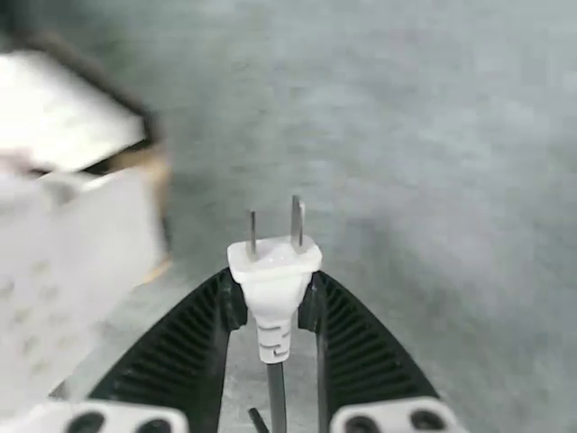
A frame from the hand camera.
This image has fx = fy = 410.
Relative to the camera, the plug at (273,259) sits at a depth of 120 millimetres.
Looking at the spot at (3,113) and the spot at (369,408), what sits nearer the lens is the spot at (369,408).
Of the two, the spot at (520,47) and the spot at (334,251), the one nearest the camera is the spot at (520,47).
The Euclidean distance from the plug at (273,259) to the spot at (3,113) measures 132 millimetres.
